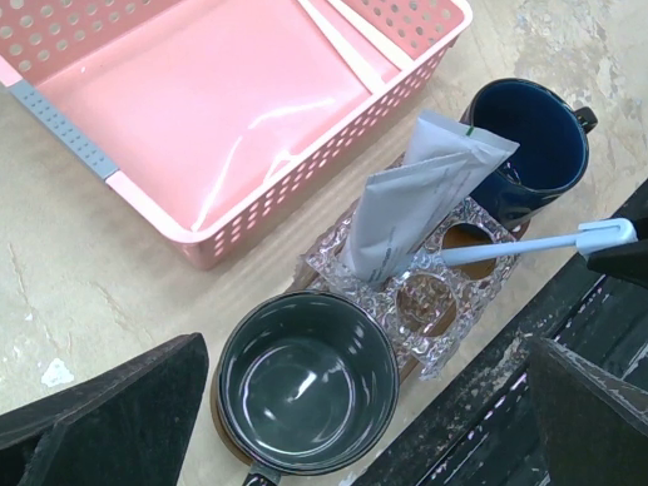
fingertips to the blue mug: 293 mm
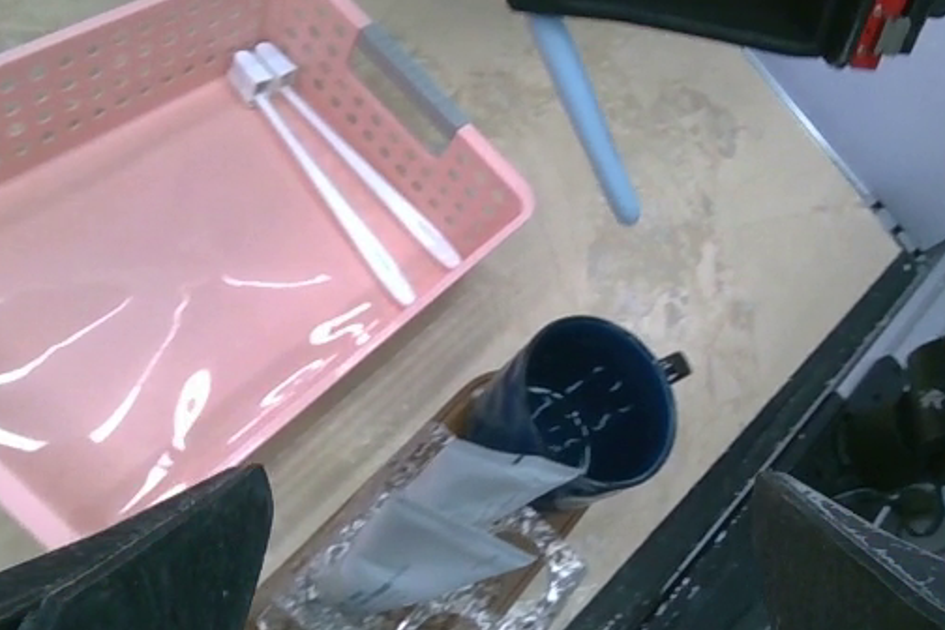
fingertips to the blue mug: 310 mm
